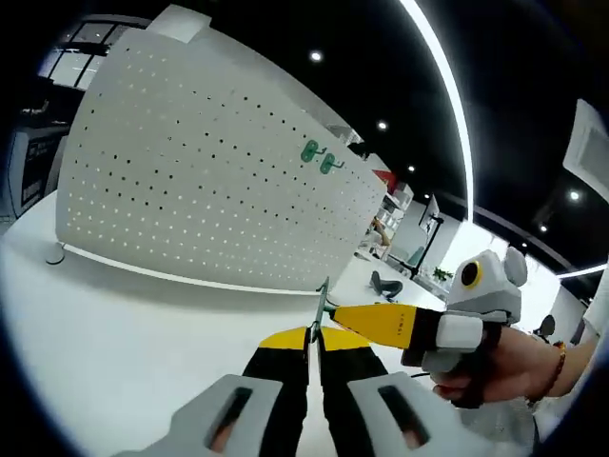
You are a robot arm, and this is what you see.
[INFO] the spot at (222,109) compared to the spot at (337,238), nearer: The spot at (222,109).
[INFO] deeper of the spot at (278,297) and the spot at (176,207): The spot at (278,297).
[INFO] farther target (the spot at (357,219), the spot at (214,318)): The spot at (357,219).
